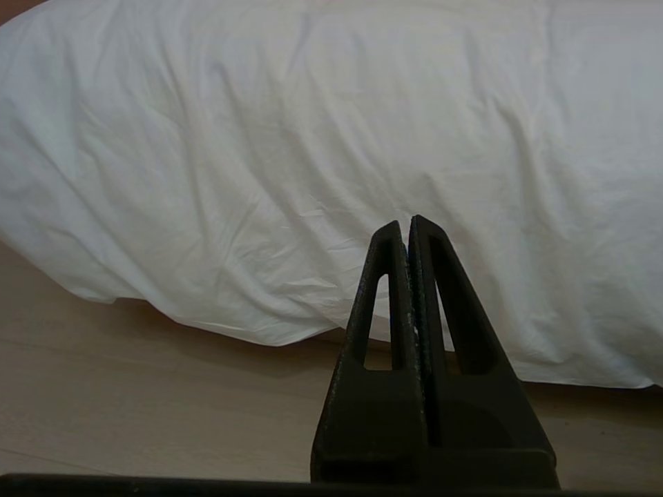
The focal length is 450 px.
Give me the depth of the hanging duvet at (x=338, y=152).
52 centimetres

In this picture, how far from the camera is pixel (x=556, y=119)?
46 centimetres

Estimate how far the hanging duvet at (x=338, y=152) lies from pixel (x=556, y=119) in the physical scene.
24 centimetres

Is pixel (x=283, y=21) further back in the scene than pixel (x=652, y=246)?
yes

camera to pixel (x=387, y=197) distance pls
51 centimetres

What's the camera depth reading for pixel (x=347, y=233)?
55 centimetres

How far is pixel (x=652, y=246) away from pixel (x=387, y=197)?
28 centimetres

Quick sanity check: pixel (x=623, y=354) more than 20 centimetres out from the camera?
yes

